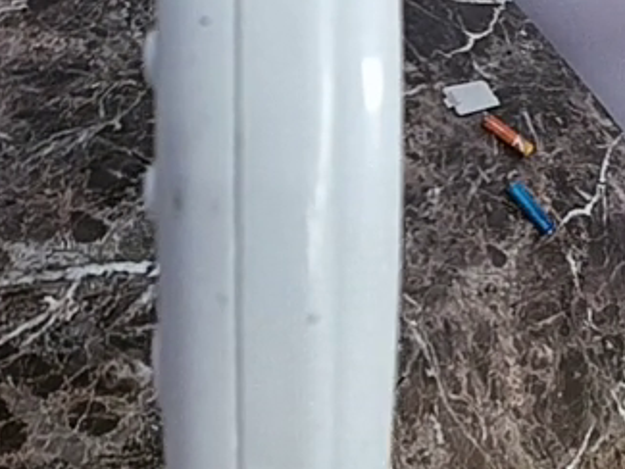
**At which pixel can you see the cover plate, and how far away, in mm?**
[472, 98], 473 millimetres

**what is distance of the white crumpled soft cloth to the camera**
can't see any white crumpled soft cloth

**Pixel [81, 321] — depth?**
256 millimetres

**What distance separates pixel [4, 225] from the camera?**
256 millimetres

